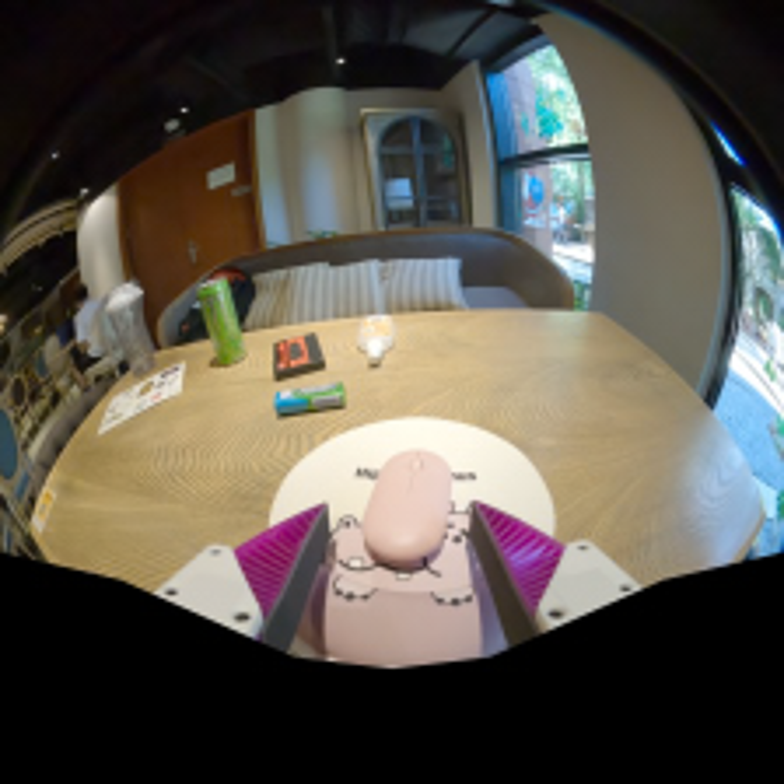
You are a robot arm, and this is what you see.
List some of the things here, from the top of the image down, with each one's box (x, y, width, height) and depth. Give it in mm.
- grey sofa: [158, 228, 416, 118]; 1347 mm
- striped cushion: [382, 259, 87, 53]; 1207 mm
- striped cushion: [329, 259, 56, 59]; 1208 mm
- striped cushion: [284, 262, 48, 64]; 1200 mm
- striped cushion: [242, 270, 48, 62]; 1273 mm
- green can: [196, 280, 49, 84]; 451 mm
- black and red box: [273, 332, 53, 50]; 453 mm
- green battery: [273, 382, 73, 34]; 346 mm
- white round placemat: [270, 416, 286, 120]; 266 mm
- pink computer mouse: [364, 452, 88, 115]; 208 mm

